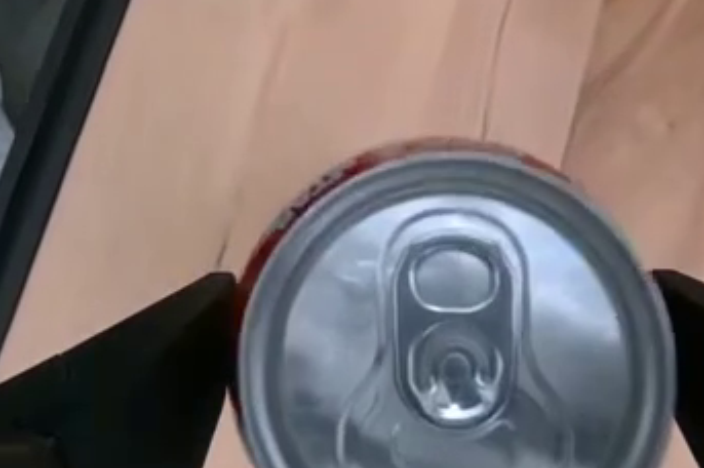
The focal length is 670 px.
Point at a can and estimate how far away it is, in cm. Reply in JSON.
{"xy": [452, 393], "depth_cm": 8.5}
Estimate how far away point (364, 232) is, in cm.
8.7
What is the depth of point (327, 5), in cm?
21.8
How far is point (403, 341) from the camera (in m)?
0.085
